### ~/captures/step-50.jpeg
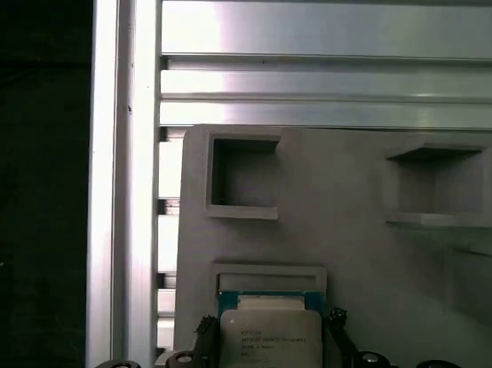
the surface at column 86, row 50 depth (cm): 102.9
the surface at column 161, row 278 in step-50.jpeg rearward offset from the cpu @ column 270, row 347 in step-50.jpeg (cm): 4.7
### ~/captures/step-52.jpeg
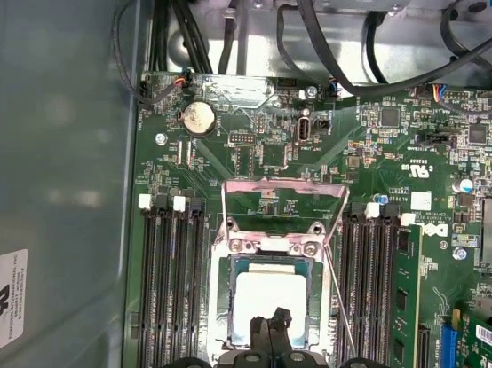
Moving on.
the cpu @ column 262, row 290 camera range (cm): 21.5
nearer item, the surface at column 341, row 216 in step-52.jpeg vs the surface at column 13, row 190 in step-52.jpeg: surface at column 13, row 190 in step-52.jpeg
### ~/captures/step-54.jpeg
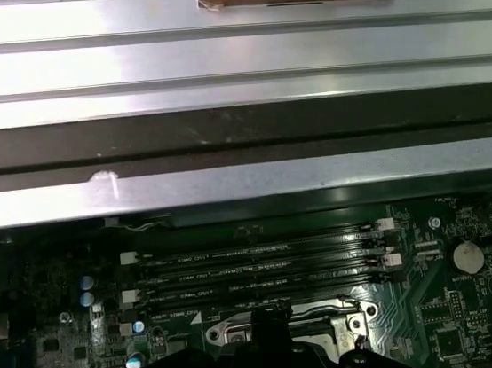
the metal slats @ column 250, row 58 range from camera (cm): 25.9
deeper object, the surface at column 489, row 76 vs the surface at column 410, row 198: surface at column 489, row 76
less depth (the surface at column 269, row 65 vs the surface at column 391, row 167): surface at column 391, row 167
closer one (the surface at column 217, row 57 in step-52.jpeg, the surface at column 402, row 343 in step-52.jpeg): surface at column 402, row 343 in step-52.jpeg
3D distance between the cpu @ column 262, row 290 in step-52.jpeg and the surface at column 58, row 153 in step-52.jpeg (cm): 13.8
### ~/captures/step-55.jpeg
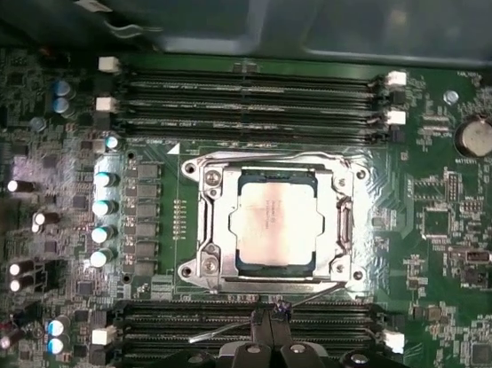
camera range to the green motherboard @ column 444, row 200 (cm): 20.1
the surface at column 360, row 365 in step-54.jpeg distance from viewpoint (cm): 10.4
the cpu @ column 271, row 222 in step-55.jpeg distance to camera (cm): 18.7
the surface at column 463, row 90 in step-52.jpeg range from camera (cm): 23.0
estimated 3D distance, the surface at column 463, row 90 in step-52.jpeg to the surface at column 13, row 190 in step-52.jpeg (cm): 25.6
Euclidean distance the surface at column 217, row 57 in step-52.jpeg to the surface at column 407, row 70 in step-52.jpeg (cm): 13.2
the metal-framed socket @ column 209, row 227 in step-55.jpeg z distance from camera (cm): 18.8
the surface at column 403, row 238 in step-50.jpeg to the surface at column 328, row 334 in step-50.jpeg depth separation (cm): 4.5
